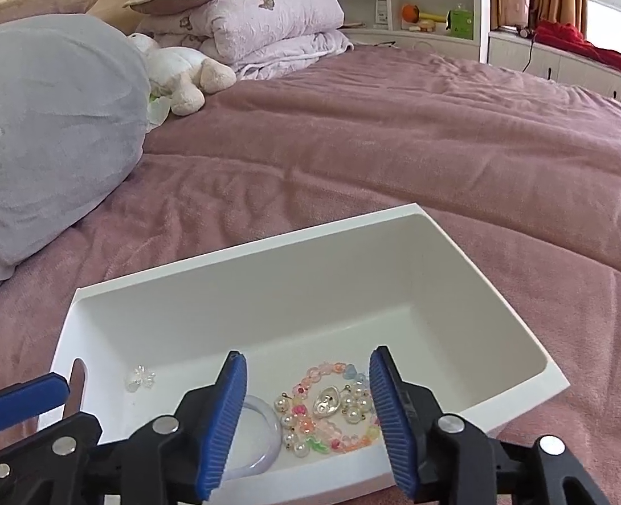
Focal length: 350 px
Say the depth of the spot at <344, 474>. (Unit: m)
Close to 0.117 m.

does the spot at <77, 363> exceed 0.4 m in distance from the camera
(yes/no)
No.

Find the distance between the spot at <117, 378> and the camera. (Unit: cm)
It's about 25.9 cm away.

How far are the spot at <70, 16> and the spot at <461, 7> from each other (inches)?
roughly 50.8 in

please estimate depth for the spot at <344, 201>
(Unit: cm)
I'd estimate 42.2 cm.

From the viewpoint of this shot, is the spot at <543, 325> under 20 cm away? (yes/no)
No.

